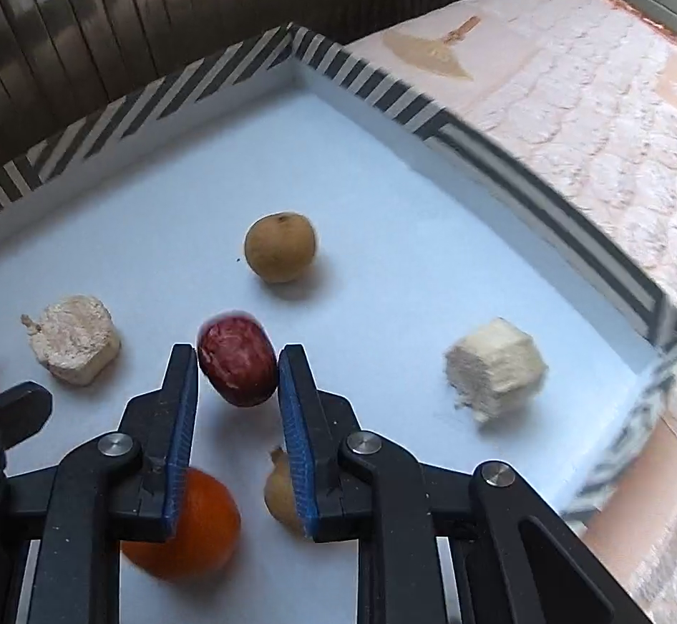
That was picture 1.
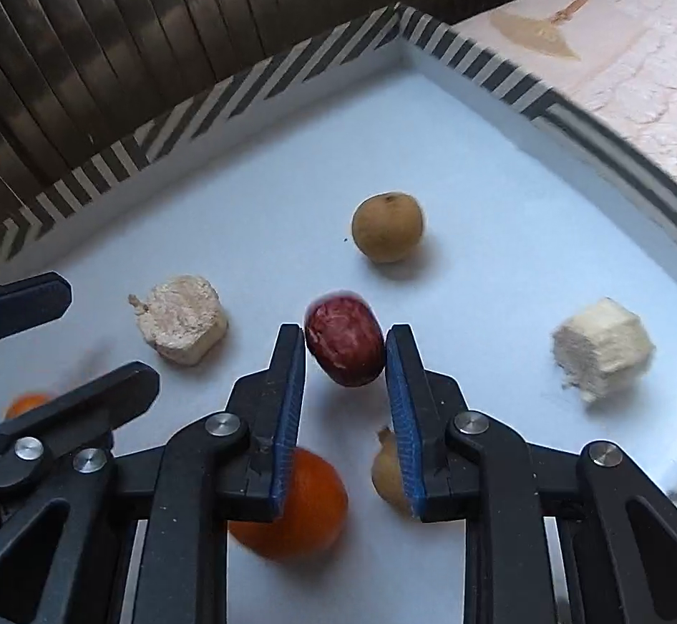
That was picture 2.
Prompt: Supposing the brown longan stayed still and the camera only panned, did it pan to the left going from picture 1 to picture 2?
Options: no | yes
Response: yes

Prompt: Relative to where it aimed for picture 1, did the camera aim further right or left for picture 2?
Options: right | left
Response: left

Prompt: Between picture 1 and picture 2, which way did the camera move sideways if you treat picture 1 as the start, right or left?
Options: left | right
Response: left

